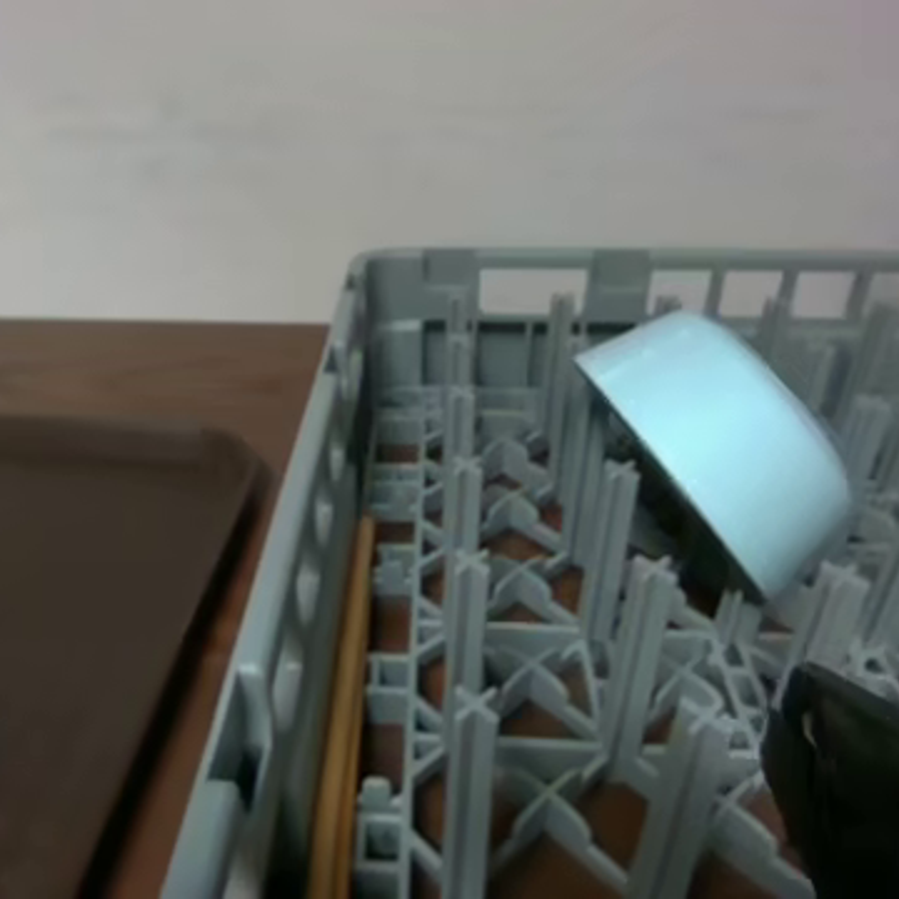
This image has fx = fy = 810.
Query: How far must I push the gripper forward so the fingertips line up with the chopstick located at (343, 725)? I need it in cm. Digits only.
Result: 14.0
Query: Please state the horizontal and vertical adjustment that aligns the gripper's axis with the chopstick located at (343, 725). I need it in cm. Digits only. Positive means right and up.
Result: [-0.7, -13.1]
